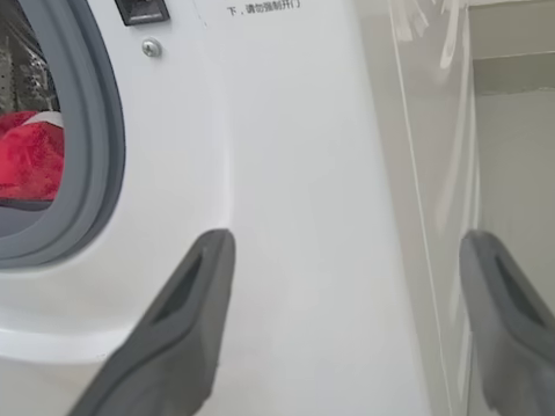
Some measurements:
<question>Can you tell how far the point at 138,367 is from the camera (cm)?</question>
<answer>7.5 cm</answer>
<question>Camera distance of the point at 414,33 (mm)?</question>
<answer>257 mm</answer>
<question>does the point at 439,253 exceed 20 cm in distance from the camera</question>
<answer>yes</answer>
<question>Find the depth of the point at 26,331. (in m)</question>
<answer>0.427 m</answer>
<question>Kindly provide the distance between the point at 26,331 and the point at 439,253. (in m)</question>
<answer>0.296 m</answer>
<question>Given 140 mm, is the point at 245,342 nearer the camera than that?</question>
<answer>no</answer>
